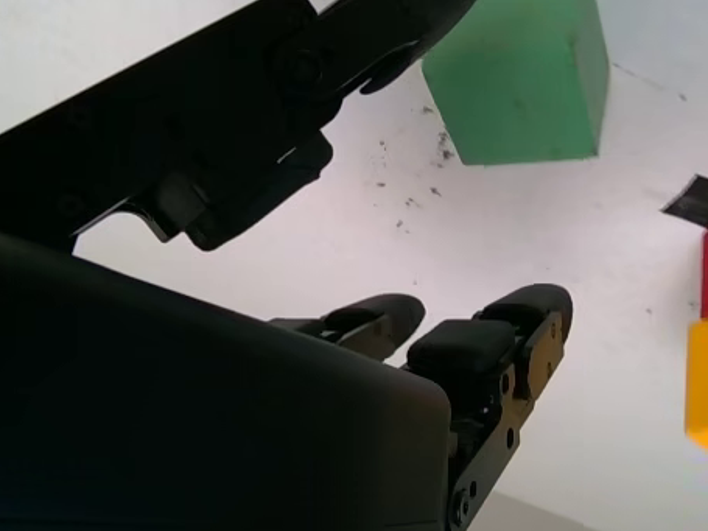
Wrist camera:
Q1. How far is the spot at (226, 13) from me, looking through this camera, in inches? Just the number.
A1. 10.7

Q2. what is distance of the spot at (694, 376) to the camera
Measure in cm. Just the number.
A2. 23.8

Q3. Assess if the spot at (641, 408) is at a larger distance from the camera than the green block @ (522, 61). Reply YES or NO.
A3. YES.

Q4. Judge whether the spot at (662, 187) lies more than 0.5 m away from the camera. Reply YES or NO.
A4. NO.

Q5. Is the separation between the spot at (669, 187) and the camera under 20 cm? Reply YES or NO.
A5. NO.

